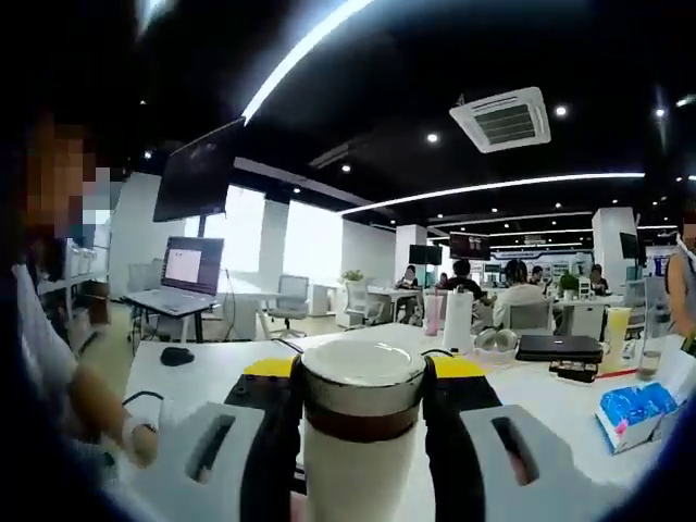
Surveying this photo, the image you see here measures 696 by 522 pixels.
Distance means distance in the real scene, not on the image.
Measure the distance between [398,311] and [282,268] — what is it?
2.49 meters

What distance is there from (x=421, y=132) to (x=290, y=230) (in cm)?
335.0

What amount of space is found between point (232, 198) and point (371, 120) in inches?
119.09

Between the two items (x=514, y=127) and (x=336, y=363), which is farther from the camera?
(x=514, y=127)

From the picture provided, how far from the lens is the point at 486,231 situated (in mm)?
5220

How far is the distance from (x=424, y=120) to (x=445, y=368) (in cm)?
300.8

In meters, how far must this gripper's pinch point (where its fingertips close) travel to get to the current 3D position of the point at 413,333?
0.95

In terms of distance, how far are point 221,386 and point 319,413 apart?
0.43 metres

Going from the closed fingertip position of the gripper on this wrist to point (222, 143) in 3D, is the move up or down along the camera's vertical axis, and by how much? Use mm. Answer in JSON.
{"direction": "up", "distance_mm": 459}

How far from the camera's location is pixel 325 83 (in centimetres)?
197.0

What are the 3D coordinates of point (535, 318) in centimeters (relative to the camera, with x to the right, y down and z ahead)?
(141.8, 51.2, 139.5)

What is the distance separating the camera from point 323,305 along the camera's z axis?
14.708ft

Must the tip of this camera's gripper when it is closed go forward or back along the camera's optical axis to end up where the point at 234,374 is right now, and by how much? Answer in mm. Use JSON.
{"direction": "forward", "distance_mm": 291}

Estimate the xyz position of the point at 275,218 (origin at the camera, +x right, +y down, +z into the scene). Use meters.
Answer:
(-1.769, -0.773, 4.609)

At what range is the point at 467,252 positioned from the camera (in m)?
2.71

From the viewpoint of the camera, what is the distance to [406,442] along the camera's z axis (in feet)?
0.28

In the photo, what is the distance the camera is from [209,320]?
2.06 m

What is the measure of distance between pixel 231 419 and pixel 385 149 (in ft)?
11.78

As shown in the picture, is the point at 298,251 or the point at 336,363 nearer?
the point at 336,363

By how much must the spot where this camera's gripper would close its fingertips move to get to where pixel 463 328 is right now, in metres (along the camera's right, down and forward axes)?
(0.346, 0.199, 0.571)

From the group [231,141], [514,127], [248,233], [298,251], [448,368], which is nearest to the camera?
[448,368]

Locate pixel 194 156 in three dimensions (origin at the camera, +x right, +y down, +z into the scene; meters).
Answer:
(-0.679, -0.405, 0.700)

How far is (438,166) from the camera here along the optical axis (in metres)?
3.45

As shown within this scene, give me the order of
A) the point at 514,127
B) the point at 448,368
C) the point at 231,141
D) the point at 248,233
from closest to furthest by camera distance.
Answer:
the point at 448,368
the point at 231,141
the point at 514,127
the point at 248,233

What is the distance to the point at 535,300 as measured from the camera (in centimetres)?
143.9

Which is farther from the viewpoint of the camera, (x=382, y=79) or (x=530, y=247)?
(x=530, y=247)

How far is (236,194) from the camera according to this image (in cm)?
399.5
